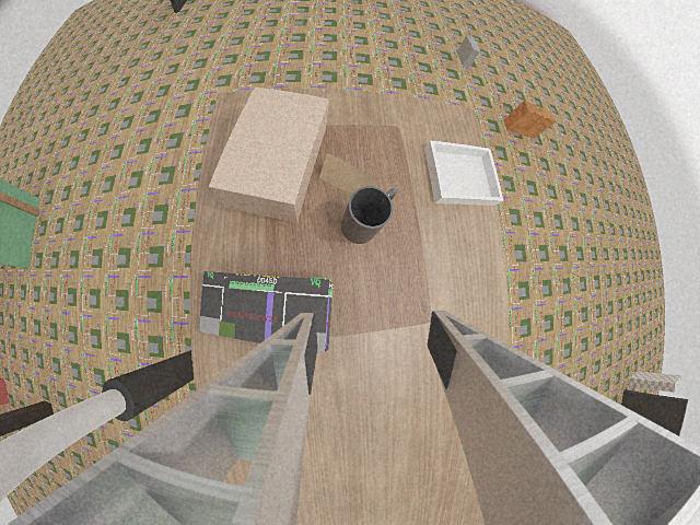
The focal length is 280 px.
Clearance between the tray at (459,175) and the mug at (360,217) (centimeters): 10.3
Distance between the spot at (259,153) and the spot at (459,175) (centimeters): 40.4
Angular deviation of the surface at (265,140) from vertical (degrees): 90
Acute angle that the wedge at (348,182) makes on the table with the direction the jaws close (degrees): 27
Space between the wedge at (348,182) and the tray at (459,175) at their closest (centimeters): 12.6
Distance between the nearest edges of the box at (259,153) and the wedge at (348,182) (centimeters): 1.5
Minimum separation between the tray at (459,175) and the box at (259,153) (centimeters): 21.1
